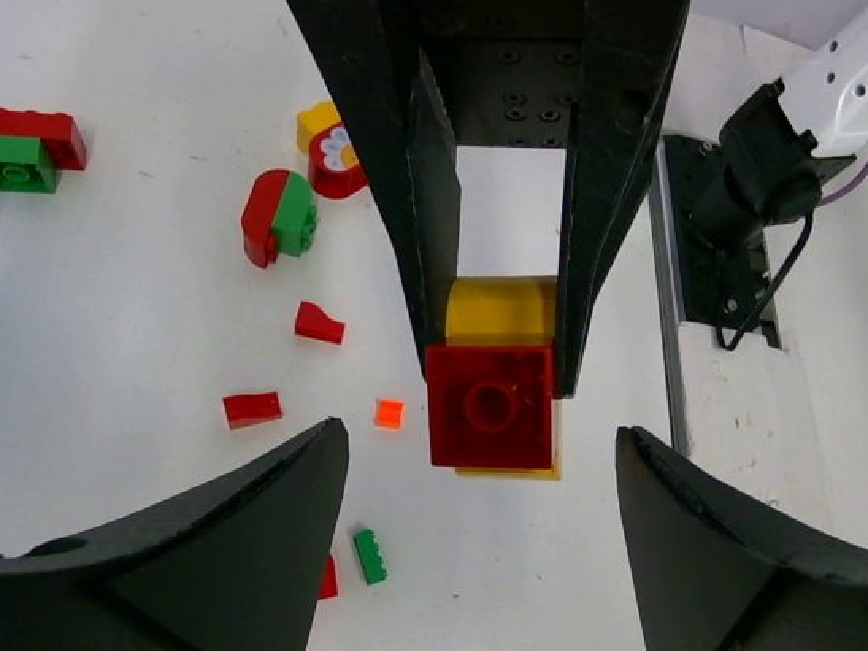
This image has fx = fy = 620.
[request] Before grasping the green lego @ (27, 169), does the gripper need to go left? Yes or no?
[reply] Yes.
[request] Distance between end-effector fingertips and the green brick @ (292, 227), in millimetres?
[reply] 315 mm.
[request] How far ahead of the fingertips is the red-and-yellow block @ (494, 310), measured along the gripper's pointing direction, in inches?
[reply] 1.7 in.
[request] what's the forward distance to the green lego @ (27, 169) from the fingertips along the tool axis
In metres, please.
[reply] 0.253 m.
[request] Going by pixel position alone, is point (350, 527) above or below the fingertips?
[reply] Below.
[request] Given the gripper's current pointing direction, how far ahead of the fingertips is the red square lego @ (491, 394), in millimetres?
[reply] 14 mm.
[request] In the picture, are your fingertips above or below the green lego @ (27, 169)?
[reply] Below.
